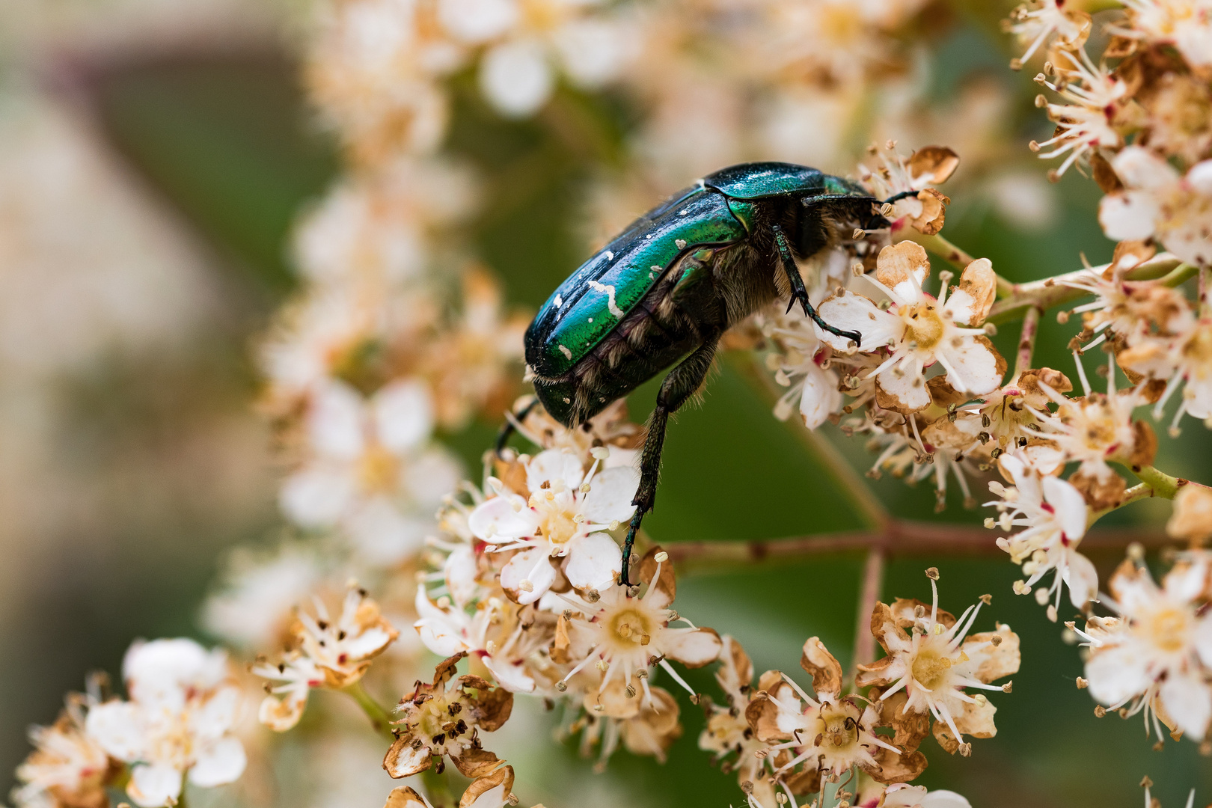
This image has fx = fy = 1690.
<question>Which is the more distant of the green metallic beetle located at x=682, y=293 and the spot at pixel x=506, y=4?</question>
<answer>the spot at pixel x=506, y=4</answer>
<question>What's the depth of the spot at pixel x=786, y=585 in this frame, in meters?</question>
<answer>0.099 m</answer>
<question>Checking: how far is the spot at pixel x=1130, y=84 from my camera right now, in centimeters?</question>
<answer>7.0 cm</answer>
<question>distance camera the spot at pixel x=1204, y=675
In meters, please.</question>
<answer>0.065 m</answer>
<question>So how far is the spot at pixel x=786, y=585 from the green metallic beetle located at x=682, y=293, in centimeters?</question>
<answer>2.7 cm</answer>
